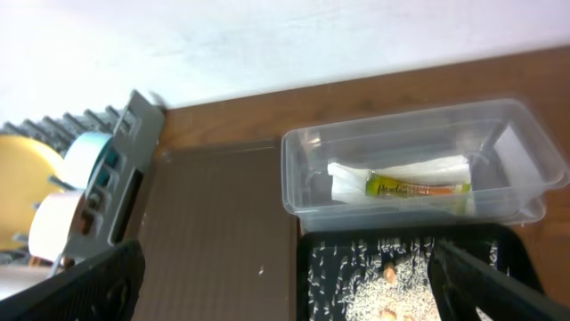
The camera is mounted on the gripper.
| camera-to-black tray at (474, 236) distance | 378mm |
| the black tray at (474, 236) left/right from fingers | right 251mm |
